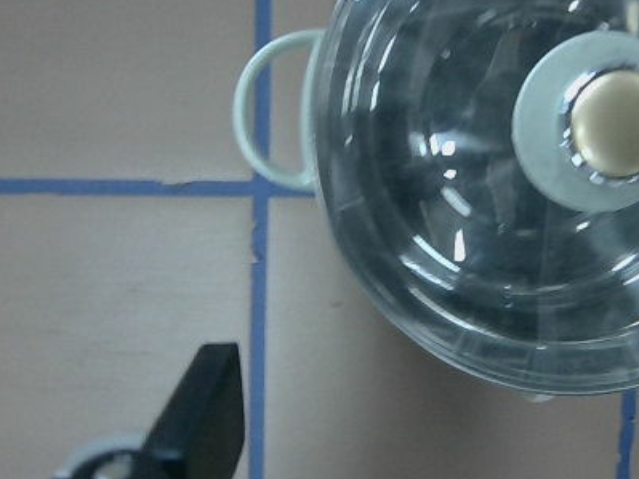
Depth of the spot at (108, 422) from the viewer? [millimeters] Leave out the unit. 509
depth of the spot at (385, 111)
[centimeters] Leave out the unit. 37.9
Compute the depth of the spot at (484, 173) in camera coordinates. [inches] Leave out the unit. 16.2
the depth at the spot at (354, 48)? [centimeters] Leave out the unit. 33.9
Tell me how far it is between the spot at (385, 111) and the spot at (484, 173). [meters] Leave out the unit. 0.072
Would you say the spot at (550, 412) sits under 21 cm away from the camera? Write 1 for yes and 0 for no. 0
